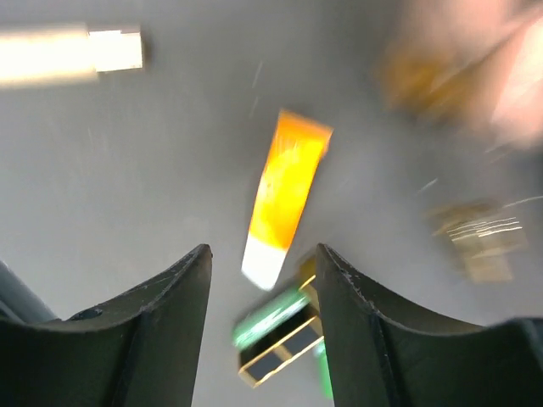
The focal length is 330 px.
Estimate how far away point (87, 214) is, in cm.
22.9
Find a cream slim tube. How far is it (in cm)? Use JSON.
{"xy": [49, 55], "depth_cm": 19.5}
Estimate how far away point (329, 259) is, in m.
0.12
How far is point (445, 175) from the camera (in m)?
0.25
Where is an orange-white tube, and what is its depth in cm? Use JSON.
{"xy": [299, 147], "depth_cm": 19.9}
